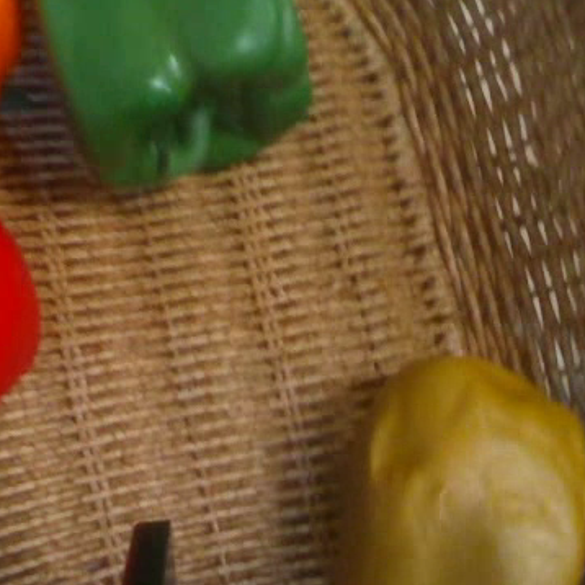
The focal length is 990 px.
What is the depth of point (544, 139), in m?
0.265
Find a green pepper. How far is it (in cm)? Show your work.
Pixel: (183, 77)
Edges: (62, 85), (311, 85)
Size in the image = 311 - 62 = 249 px
Real size ≈ 6.5 cm
Distance = focal length * real size / size in the image = 990 * 6.5 / 249 = 25.8 cm
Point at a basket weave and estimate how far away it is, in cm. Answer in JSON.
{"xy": [492, 188], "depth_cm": 28.3}
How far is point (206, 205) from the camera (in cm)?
29.4
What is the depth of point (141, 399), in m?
0.285
